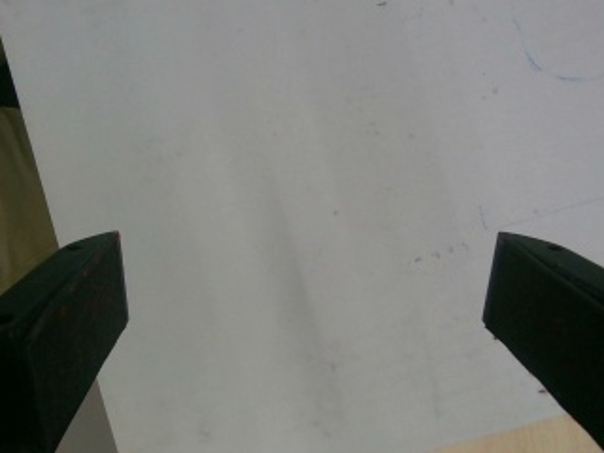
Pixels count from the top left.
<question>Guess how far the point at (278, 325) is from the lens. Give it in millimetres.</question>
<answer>245 mm</answer>
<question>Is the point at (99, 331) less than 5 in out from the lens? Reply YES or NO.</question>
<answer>YES</answer>
